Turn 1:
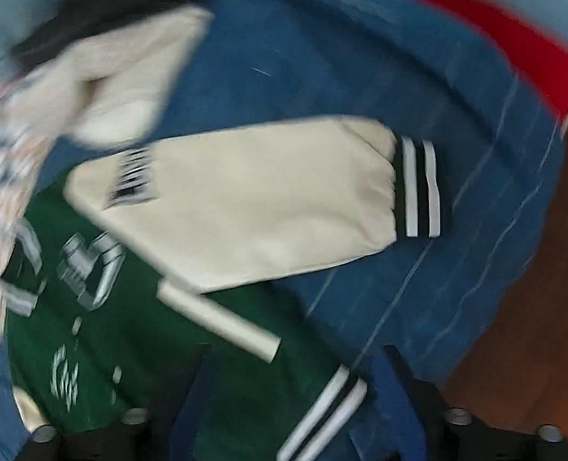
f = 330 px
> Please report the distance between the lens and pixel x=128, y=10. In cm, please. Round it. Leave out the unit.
37
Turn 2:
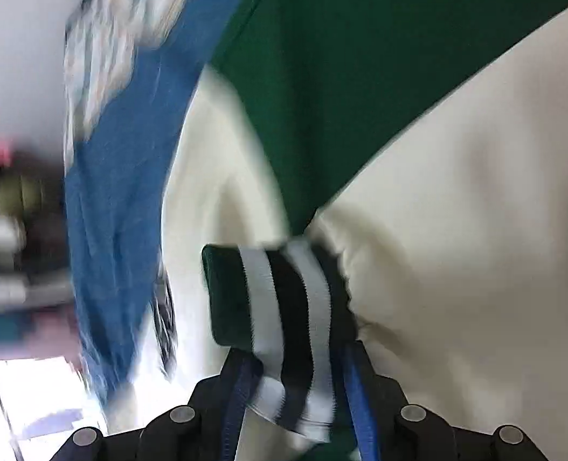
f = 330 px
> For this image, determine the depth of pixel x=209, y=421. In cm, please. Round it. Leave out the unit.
7
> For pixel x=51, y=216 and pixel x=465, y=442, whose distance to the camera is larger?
pixel x=51, y=216
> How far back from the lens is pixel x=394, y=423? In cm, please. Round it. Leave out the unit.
6
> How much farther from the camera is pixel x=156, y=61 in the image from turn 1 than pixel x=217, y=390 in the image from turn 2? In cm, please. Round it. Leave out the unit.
32
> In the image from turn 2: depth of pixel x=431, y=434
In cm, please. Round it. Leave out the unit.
6
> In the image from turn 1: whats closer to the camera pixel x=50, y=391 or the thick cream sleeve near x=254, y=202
thick cream sleeve near x=254, y=202
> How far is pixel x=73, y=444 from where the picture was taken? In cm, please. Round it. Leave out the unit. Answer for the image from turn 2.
5
